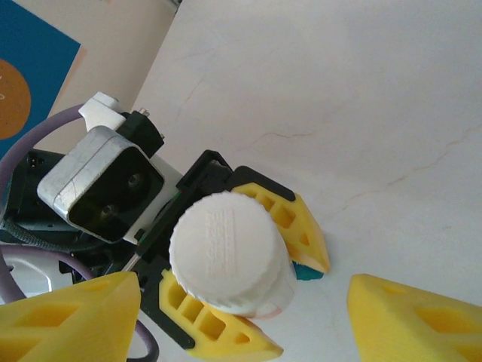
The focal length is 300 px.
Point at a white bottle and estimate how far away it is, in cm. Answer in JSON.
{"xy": [231, 262], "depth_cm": 10.3}
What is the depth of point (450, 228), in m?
0.264
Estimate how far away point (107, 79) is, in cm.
70.4
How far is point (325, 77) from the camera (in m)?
0.392
